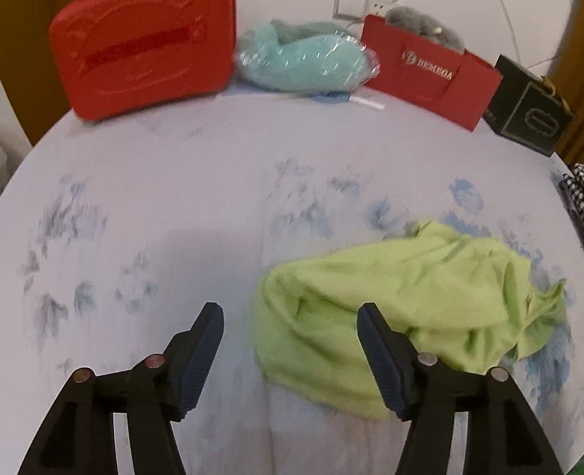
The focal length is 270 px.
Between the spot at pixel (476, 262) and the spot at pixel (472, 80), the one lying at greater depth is the spot at pixel (472, 80).
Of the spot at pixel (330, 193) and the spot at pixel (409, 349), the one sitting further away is the spot at pixel (330, 193).
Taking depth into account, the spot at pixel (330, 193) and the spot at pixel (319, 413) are twenty-two centimetres apart.
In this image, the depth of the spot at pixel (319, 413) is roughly eighteen centimetres.
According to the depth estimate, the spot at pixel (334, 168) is thirty-two centimetres from the camera.
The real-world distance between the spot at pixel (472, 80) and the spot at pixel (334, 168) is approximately thirty-four centimetres.
